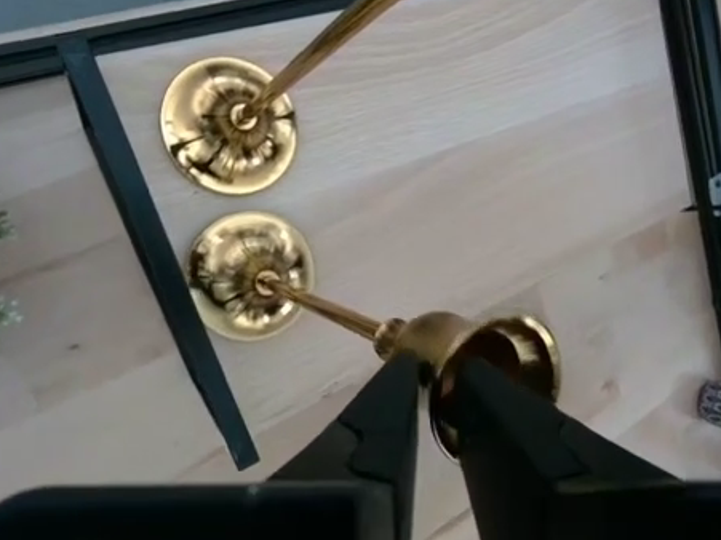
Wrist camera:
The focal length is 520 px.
**Question:** Is the distance from the camera to the spot at (64, 353) smaller than the distance from the camera to the spot at (261, 392)? Return a boolean.
**Answer:** False

**Question:** Could you estimate how far the spot at (523, 419) is from the camera? A rough figure will do.
**Answer:** 7cm.

**Question:** What's the camera's distance to the spot at (291, 162)? A rough figure will do.
**Answer:** 27cm.

